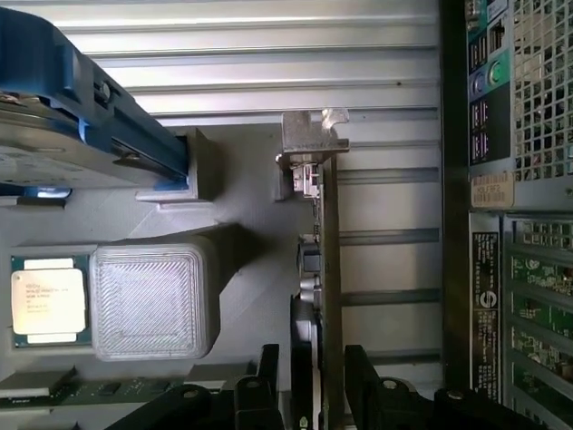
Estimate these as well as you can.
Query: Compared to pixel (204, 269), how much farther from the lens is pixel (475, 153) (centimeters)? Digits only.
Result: 11.9
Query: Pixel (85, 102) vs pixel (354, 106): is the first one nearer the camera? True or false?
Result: True
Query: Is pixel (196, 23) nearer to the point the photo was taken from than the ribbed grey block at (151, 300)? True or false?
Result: False
